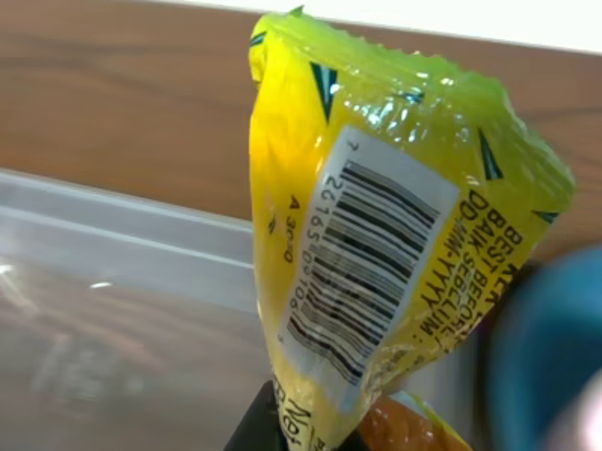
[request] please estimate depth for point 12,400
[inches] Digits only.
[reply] 10.8
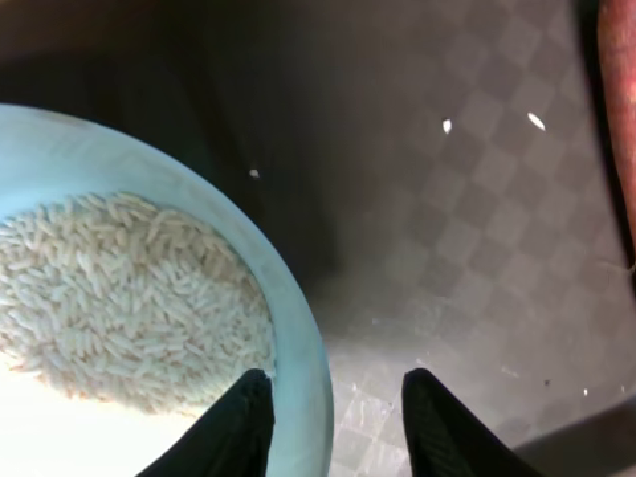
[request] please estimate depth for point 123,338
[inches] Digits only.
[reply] 4.3
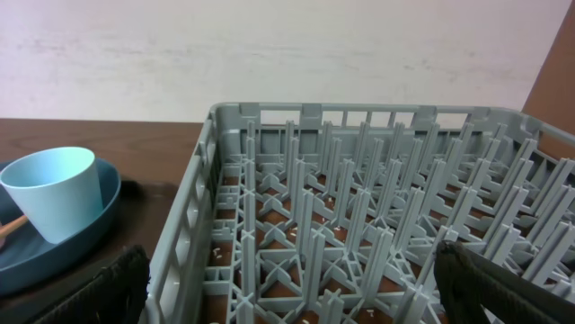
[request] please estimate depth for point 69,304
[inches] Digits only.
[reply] 2.5
